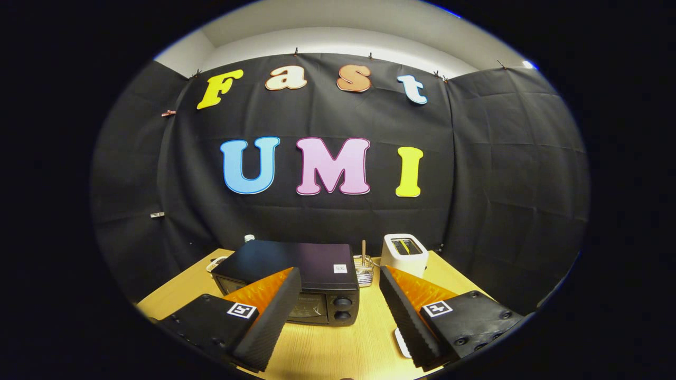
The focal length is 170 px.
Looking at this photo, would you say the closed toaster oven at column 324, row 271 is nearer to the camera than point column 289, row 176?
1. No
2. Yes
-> 2
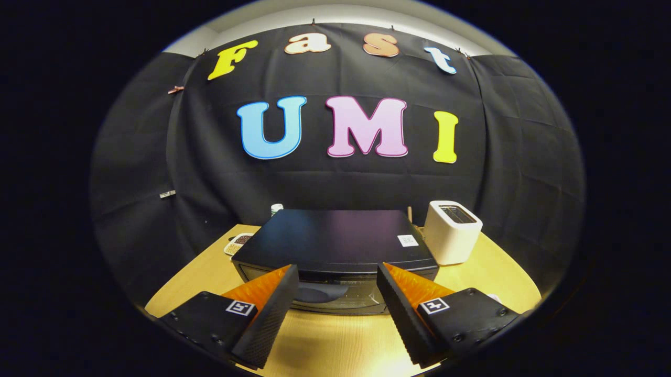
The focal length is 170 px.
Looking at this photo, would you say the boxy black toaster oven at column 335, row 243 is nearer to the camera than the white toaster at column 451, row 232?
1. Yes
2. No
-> 1
